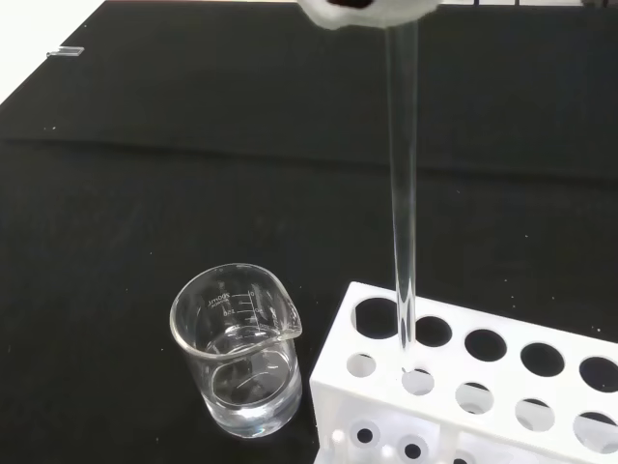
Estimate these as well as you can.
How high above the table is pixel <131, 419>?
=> It's 0.0 centimetres up.
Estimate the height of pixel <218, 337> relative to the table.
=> It's 3.9 centimetres up.
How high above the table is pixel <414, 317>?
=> Its height is 8.9 centimetres.
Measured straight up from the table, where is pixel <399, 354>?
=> Its height is 8.7 centimetres.
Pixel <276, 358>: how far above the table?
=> It's 6.4 centimetres up.
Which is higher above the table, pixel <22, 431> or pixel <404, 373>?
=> It's pixel <404, 373>.
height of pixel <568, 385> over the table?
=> Its height is 8.7 centimetres.
